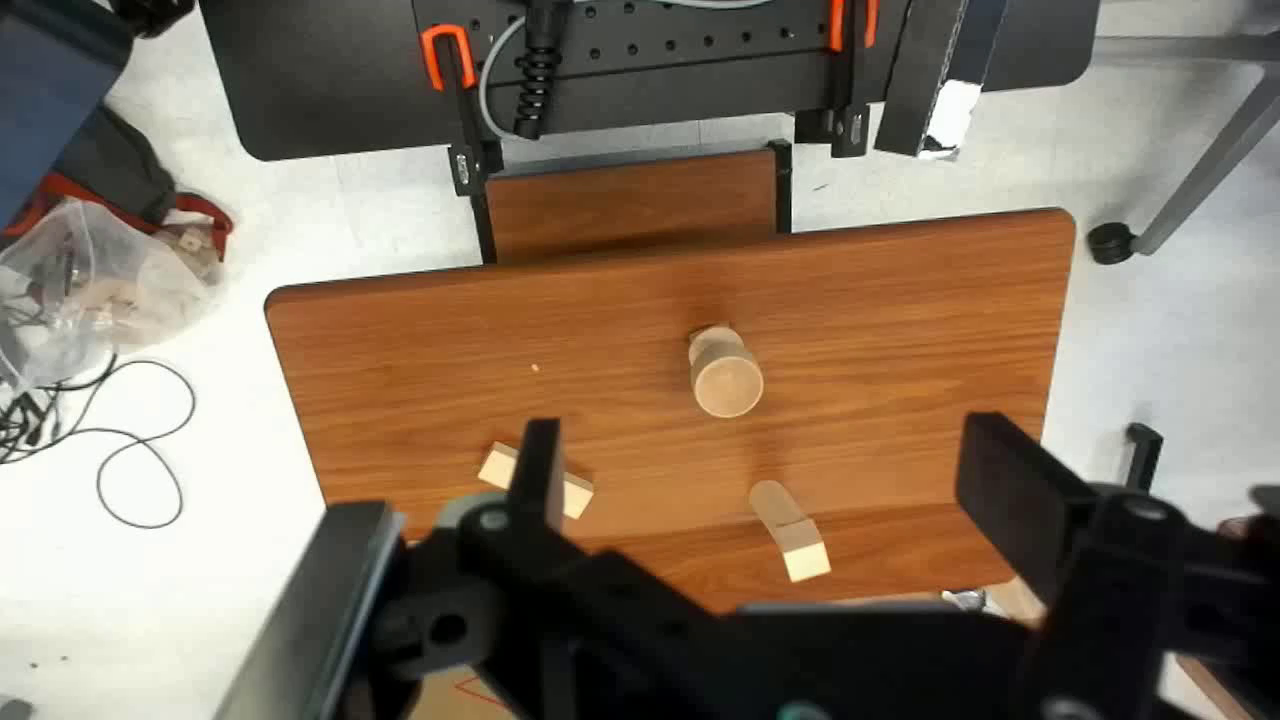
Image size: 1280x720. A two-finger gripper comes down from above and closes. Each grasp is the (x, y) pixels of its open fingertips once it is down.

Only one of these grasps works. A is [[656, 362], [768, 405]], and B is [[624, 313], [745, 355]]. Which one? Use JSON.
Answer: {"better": "A", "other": "finger_hits_object"}

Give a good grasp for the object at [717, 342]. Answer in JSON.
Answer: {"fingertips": [[677, 382], [768, 353]]}

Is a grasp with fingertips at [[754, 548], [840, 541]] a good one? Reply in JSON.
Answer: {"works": true}

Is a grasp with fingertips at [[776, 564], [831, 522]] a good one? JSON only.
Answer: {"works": true}

